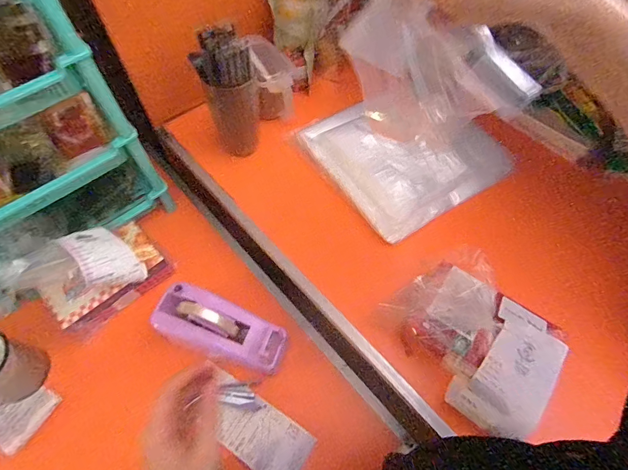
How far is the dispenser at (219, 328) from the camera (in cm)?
52.7
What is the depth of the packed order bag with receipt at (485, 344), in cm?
44.8
